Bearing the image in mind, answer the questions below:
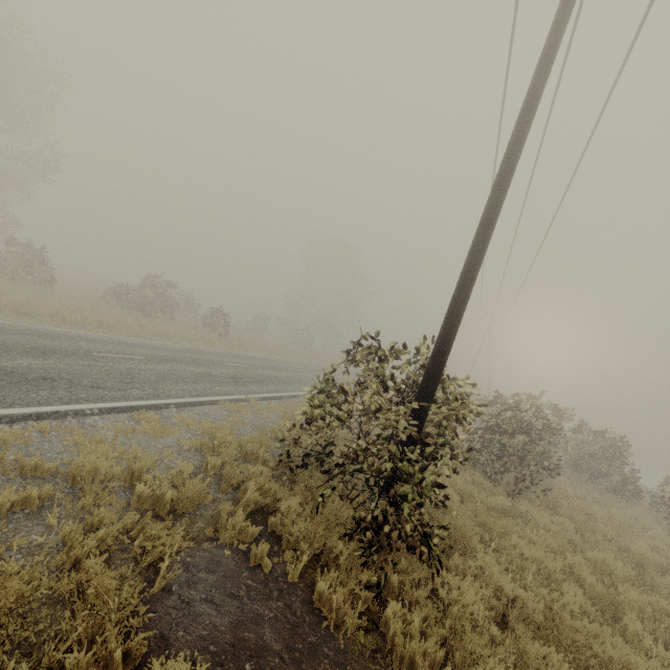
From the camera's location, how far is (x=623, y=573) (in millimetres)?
6965

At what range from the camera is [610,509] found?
483 inches

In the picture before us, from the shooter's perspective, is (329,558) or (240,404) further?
(240,404)

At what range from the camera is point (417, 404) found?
16.3ft

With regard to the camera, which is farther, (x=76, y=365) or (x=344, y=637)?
(x=76, y=365)

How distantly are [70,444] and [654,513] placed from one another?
803 inches

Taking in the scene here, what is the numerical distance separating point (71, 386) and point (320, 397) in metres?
5.75

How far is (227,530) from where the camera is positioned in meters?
4.92

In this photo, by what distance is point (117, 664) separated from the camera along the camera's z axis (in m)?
2.73

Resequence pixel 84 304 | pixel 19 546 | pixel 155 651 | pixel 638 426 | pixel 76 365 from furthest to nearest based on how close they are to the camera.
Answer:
1. pixel 638 426
2. pixel 84 304
3. pixel 76 365
4. pixel 19 546
5. pixel 155 651

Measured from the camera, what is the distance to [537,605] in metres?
4.87

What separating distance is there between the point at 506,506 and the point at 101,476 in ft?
30.1

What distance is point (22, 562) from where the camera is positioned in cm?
326

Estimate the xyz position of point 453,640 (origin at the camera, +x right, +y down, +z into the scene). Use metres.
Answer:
(1.50, 3.85, 4.23)

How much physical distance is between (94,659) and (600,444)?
62.7 feet

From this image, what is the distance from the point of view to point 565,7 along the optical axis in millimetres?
5105

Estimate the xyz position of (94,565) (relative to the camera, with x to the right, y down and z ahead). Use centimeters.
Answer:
(-248, 238, 345)

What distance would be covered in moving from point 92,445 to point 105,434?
0.78 ft

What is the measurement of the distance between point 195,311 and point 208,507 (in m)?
32.8

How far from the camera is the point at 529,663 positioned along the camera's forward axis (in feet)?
13.0

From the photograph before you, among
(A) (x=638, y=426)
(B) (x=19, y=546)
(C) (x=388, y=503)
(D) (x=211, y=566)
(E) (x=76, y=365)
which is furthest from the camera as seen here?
(A) (x=638, y=426)

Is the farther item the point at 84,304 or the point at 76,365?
the point at 84,304

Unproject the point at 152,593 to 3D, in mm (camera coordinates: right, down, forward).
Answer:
(-2028, 2865, 3719)
